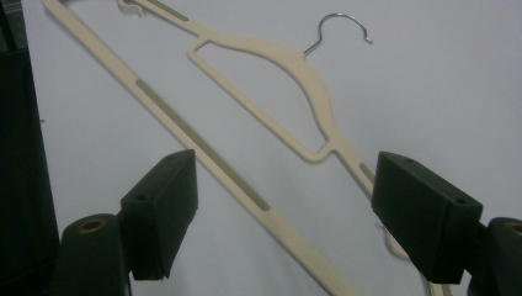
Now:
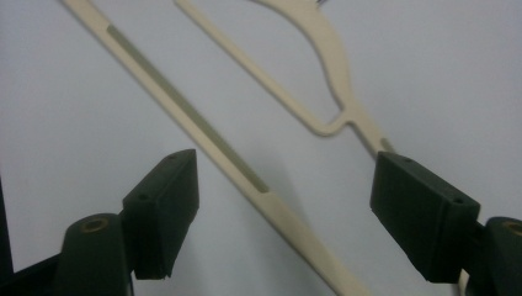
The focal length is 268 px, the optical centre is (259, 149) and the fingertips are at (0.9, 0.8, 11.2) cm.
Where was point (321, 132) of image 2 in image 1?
[310, 159]
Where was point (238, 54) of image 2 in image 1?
[239, 97]
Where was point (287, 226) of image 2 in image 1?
[287, 239]
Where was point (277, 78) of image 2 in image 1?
[273, 115]
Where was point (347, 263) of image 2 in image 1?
[339, 268]
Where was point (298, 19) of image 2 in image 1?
[289, 67]
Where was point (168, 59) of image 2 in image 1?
[183, 103]
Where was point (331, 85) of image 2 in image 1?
[318, 121]
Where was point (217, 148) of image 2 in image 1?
[223, 172]
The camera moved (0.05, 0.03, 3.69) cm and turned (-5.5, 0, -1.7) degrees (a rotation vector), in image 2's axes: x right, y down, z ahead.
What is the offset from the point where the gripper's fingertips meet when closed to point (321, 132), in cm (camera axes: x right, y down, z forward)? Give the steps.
Same point in image 1: (310, 159)
Lens distortion: small
Corrected for the turn = (310, 159) rotated by (5.5, 0, 1.7) degrees = (310, 135)
Shift in x = 310 - 321 = -11 px
Pixels from centre = 310 - 259 = 51 px
Depth = (focal length * move right - pixels from centre * move ahead) / shift = (268 * 0.05 - 51 * 3.69) / (-11) = (13.4 - 188.19) / (-11) = -174.79 / (-11) = 15.9 cm
Right of the camera = (x - centre x) * depth / focal length = (321 - 259) * 15.9 / 268 = 3.7 cm
Down from the camera = (y - centre y) * depth / focal length = (132 - 149) * 15.9 / 268 = -1.0 cm
From the fingertips = (right, down, depth) - fingertips = (3.7, -1.0, 15.9) - (0.9, 0.8, 11.2) = (2.8, -1.8, 4.7) cm
Would the fingertips close on that exact spot? no
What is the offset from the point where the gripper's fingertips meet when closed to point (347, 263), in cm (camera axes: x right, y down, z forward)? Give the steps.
Same point in image 1: (339, 268)
Lens distortion: small
Corrected for the turn = (339, 268) rotated by (5.5, 0, 1.7) degrees = (333, 241)
Shift in y = 241 - 263 = -22 px
Pixels from centre = 241 - 149 = 92 px
Depth = (focal length * move down - pixels from centre * move ahead) / shift = (268 * 0.03 - 92 * 3.69) / (-22) = (8.04 - 339.48) / (-22) = -331.44 / (-22) = 15.1 cm
Right of the camera = (x - centre x) * depth / focal length = (347 - 259) * 15.1 / 268 = 5.0 cm
Down from the camera = (y - centre y) * depth / focal length = (263 - 149) * 15.1 / 268 = 6.4 cm
From the fingertips = (right, down, depth) - fingertips = (5.0, 6.4, 15.1) - (0.9, 0.8, 11.2) = (4.1, 5.6, 3.9) cm
Would the fingertips close on that exact spot? no
